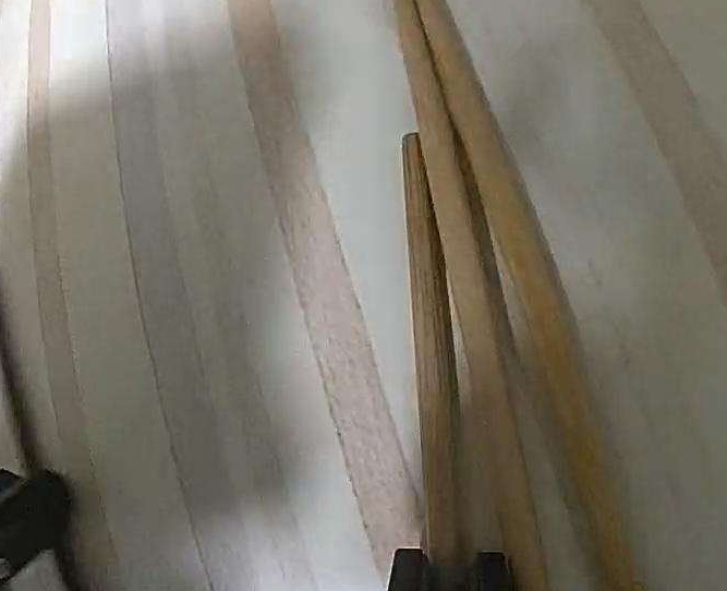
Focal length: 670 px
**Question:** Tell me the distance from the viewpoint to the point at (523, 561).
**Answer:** 10.7 cm.

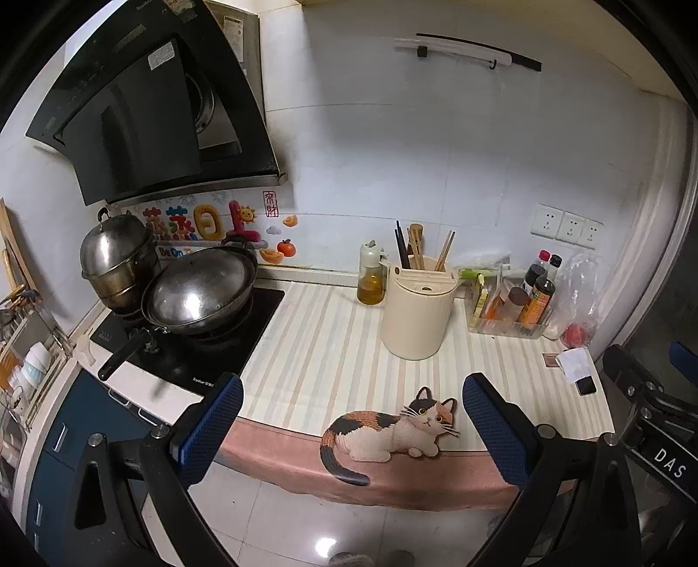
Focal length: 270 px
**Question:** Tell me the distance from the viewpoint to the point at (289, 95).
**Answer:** 48.5 cm.

